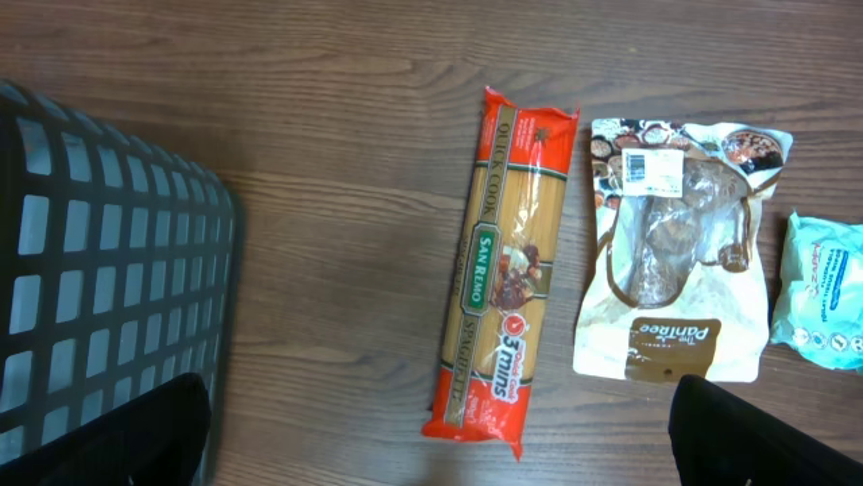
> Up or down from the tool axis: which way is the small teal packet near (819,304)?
down
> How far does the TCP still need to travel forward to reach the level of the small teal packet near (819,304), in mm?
about 228 mm
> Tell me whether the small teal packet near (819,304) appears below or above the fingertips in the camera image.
above
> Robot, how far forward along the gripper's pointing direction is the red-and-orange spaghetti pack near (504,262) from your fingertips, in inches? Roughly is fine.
about 10 in
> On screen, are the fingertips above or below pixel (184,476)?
above
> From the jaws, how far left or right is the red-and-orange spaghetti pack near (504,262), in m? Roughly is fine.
right 0.06 m
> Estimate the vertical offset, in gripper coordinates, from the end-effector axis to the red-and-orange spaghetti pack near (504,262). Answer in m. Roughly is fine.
down 0.10 m
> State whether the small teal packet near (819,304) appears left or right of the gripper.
right
